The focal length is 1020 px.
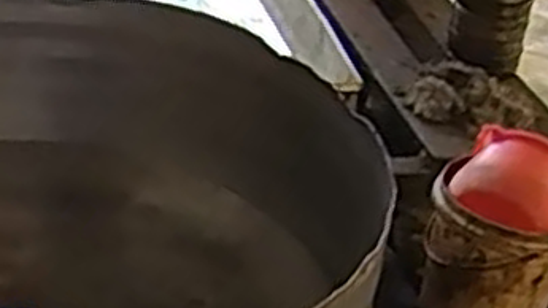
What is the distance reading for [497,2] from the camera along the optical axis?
63.30 inches

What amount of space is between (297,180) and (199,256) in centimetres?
13.8

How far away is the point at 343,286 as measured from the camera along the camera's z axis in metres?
0.726

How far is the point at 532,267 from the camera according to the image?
112.4 cm

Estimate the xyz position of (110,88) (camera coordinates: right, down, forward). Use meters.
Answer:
(-0.183, -0.074, 1.130)

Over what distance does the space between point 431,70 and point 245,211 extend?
563 mm

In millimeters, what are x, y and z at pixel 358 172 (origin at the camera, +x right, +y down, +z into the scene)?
(78, 17, 940)

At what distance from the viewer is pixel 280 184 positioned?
3.445ft

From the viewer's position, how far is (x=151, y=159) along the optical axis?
1137mm

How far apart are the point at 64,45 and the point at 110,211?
0.189 metres

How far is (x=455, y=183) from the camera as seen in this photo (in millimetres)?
1170

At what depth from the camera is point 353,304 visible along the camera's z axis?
0.755 m

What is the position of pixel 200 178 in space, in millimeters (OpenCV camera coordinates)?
(-80, 27, 1110)

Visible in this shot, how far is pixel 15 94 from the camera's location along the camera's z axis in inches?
44.26

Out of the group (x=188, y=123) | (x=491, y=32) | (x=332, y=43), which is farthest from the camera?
(x=491, y=32)

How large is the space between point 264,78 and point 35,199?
299 mm

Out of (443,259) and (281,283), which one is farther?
(443,259)

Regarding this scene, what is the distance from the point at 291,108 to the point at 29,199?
0.326m

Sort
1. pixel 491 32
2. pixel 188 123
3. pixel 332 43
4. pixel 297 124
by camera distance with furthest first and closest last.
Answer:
1. pixel 491 32
2. pixel 332 43
3. pixel 188 123
4. pixel 297 124

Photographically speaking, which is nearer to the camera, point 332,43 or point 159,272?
point 159,272

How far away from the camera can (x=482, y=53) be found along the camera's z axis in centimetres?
164.8

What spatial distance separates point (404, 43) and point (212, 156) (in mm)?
695
